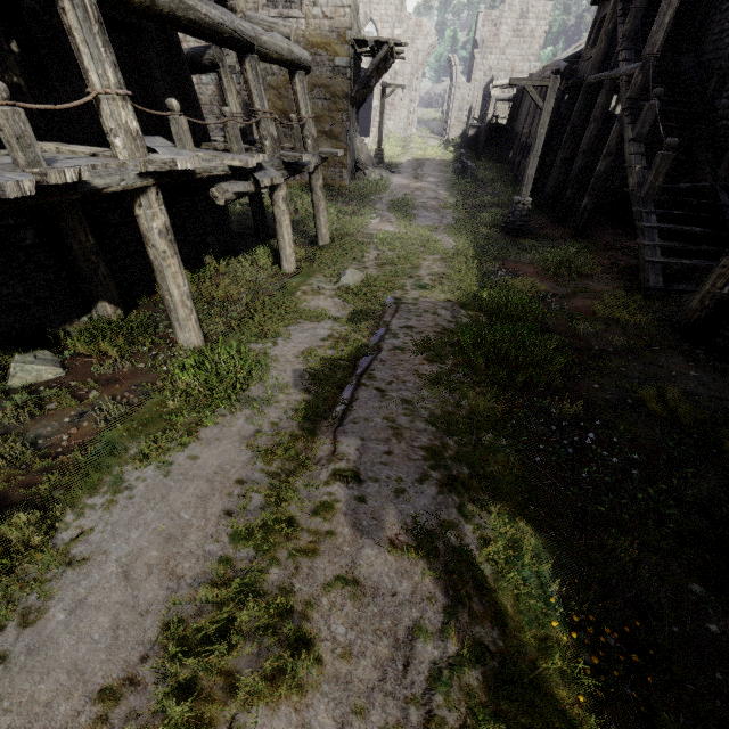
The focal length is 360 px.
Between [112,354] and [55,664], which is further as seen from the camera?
[112,354]

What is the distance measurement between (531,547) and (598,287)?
8643mm

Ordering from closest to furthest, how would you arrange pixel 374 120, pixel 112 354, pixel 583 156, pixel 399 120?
pixel 112 354, pixel 583 156, pixel 374 120, pixel 399 120

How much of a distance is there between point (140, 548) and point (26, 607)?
76cm

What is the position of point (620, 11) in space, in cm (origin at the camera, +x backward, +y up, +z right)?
(-1297, 1254, 910)

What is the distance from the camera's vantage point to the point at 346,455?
4207mm

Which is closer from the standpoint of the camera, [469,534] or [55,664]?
[55,664]

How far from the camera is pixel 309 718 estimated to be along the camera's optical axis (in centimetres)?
228

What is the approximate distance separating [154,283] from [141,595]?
288 inches

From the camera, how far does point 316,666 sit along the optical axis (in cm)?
251

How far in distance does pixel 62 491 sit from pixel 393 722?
3.85 metres

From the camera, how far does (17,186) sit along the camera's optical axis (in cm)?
319

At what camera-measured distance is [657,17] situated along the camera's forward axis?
34.1 feet

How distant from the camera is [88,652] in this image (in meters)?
2.50

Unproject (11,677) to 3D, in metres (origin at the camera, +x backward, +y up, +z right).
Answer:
(-2.35, -2.02, -2.27)

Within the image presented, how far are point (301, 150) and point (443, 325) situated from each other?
20.6ft

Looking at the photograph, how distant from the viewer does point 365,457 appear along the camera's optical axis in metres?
4.18

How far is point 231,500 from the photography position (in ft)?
11.8

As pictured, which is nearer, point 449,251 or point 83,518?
point 83,518

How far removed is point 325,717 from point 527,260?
1165 cm

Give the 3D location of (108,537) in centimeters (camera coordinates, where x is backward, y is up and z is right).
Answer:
(-319, -151, -223)

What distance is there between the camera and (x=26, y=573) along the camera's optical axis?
115 inches

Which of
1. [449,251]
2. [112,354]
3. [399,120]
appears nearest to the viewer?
[112,354]
